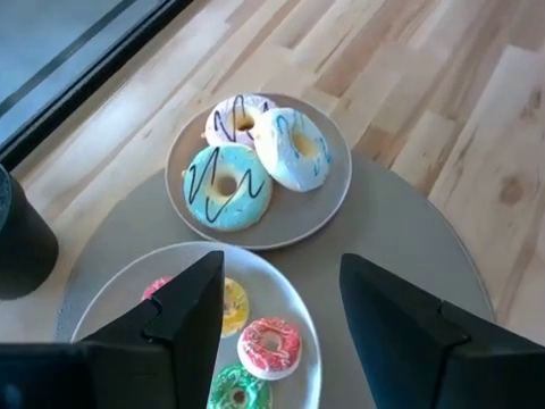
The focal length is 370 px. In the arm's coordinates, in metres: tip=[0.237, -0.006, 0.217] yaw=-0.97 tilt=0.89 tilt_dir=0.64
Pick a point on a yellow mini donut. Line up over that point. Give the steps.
Yellow mini donut: at (236, 308)
Where the gripper would land: (281, 363)
Gap right in the image ≈ -0.035 m
Gap up in the image ≈ 0.045 m
Image right, in the arm's axes = (cos(yaw), sin(yaw)) = (cos(-0.97), sin(-0.97)) = (0.565, -0.825)
Image up, in the arm's axes = (-sin(yaw), cos(yaw)) = (0.825, 0.565)
Move = gap right × image right + gap up × image up = -0.035 × (0.565, -0.825) + 0.045 × (0.825, 0.565) = (0.017, 0.054) m
Goal = tip + move = (0.237, -0.006) + (0.017, 0.054) = (0.254, 0.048) m
Distance to move = √(0.017² + 0.054²) = 0.057 m
Lined up before moving (within 0.02 m)? 0.057 ≥ 0.02, so no
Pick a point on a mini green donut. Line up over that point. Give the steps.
Mini green donut: at (239, 391)
Where the gripper would land: (281, 363)
Gap right in the image ≈ -0.033 m
Gap up in the image ≈ -0.016 m
Image right, in the arm's axes = (cos(yaw), sin(yaw)) = (cos(-0.97), sin(-0.97)) = (0.565, -0.825)
Image up, in the arm's axes = (-sin(yaw), cos(yaw)) = (0.825, 0.565)
Move = gap right × image right + gap up × image up = -0.033 × (0.565, -0.825) + (-0.016) × (0.825, 0.565) = (-0.032, 0.018) m
Goal = tip + move = (0.237, -0.006) + (-0.032, 0.018) = (0.205, 0.012) m
Distance to move = √((-0.032)² + 0.018²) = 0.037 m
Lined up before moving (within 0.02 m)? 0.037 ≥ 0.02, so no
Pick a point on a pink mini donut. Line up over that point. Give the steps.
Pink mini donut: at (269, 341)
Where the gripper would land: (281, 363)
Gap right in the image ≈ -0.008 m
Gap up in the image ≈ 0.016 m
Image right, in the arm's axes = (cos(yaw), sin(yaw)) = (cos(-0.97), sin(-0.97)) = (0.565, -0.825)
Image up, in the arm's axes = (-sin(yaw), cos(yaw)) = (0.825, 0.565)
Move = gap right × image right + gap up × image up = -0.008 × (0.565, -0.825) + 0.016 × (0.825, 0.565) = (0.009, 0.016) m
Goal = tip + move = (0.237, -0.006) + (0.009, 0.016) = (0.246, 0.010) m
Distance to move = √(0.009² + 0.016²) = 0.018 m
Lined up before moving (within 0.02 m)? 0.018 < 0.02, so yes
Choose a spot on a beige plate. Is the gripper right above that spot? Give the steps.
Beige plate: at (300, 211)
Where the gripper would land: (281, 363)
Gap right in the image ≈ 0.023 m
Gap up in the image ≈ 0.140 m
Image right, in the arm's axes = (cos(yaw), sin(yaw)) = (cos(-0.97), sin(-0.97)) = (0.565, -0.825)
Image up, in the arm's axes = (-sin(yaw), cos(yaw)) = (0.825, 0.565)
Move = gap right × image right + gap up × image up = 0.023 × (0.565, -0.825) + 0.140 × (0.825, 0.565) = (0.128, 0.060) m
Goal = tip + move = (0.237, -0.006) + (0.128, 0.060) = (0.365, 0.054) m
Distance to move = √(0.128² + 0.060²) = 0.141 m
Lined up (within 0.02 m)? 0.141 ≥ 0.02, so no
